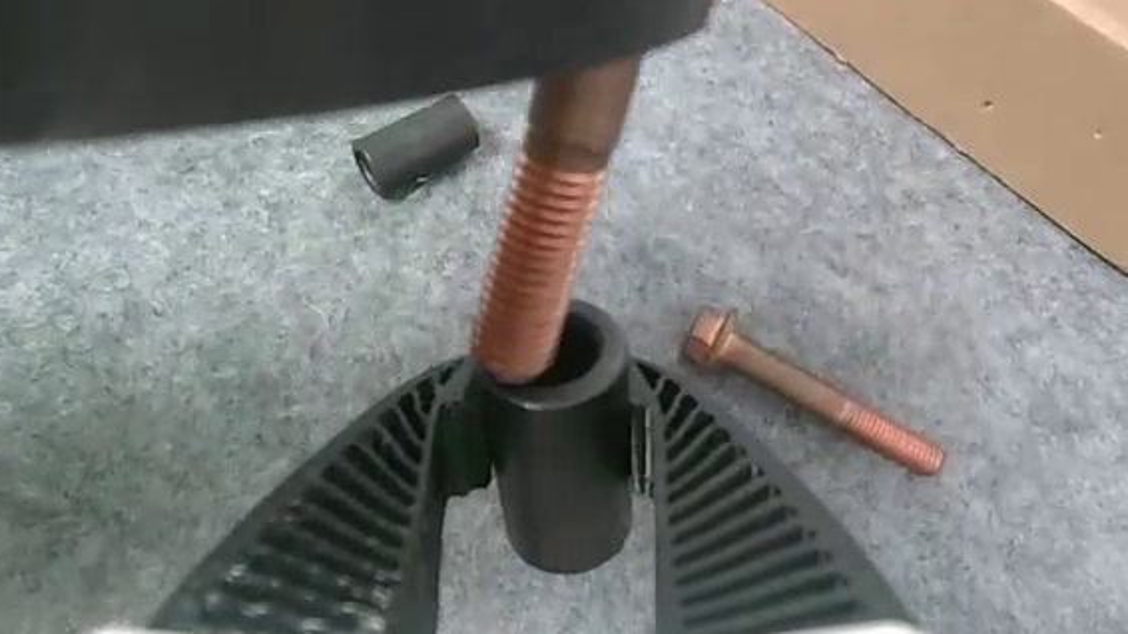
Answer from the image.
[INFO] the loose sleeve seen at <413, 148> grasp width: 2 cm
[INFO] the gripped sleeve seen at <553, 459> or the loose bolt farther away: the loose bolt
[INFO] the loose sleeve seen at <413, 148> longest dimension: 4 cm
[INFO] viewer distance to the loose sleeve seen at <413, 148>: 26 cm
